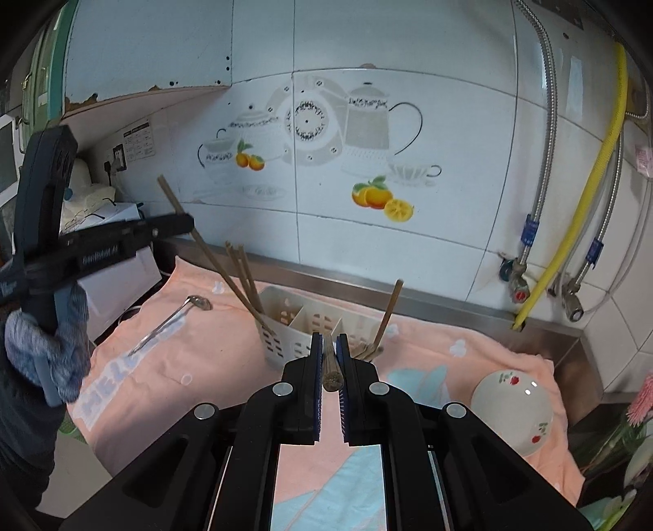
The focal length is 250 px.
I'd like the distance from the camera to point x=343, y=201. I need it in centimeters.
39.7 cm or so.
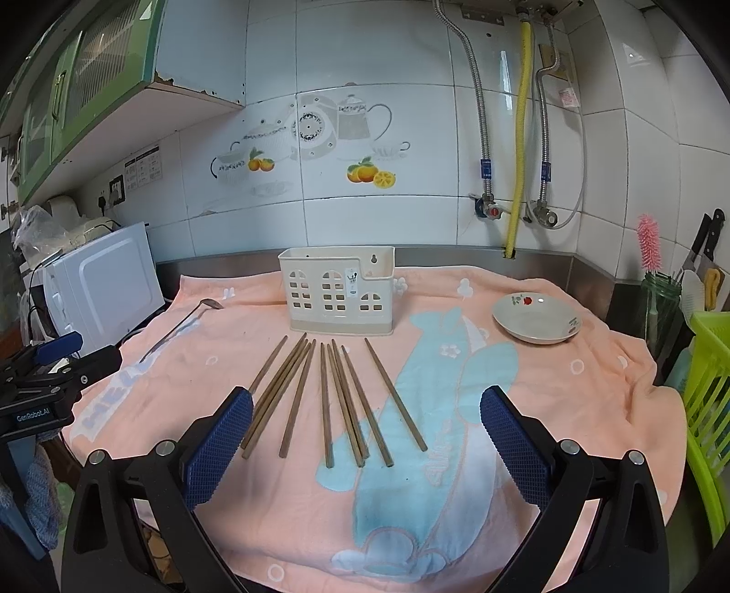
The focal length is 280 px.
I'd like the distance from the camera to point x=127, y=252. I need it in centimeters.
48.8 cm or so.
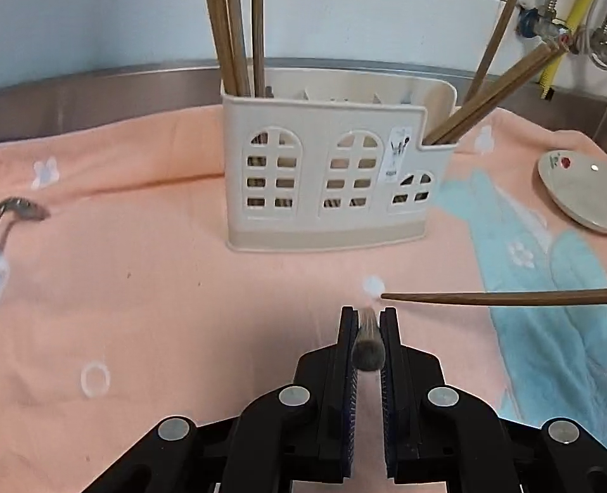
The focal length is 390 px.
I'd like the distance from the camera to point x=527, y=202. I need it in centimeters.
43.9 cm or so.
